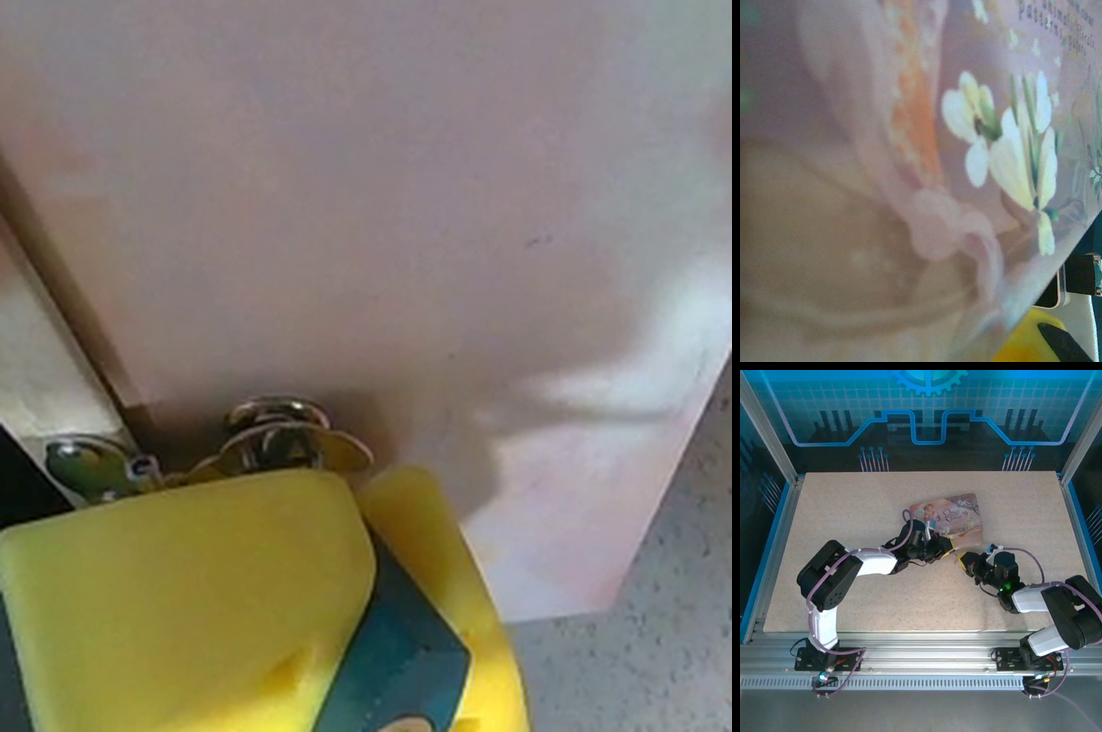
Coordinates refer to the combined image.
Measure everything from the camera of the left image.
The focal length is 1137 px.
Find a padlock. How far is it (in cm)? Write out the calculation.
Location: (397, 696)
Edge pixels: (334, 677), (455, 713)
Size in the image = √((455 - 334)² + (713 - 677)²) = 126 px
Actual size ≈ 1.3 cm
Depth = focal length × actual size / size in the image = 1137 × 1.3 / 126 = 11.7 cm
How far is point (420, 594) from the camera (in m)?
0.111
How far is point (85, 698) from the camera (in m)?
0.106
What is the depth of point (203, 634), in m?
0.108
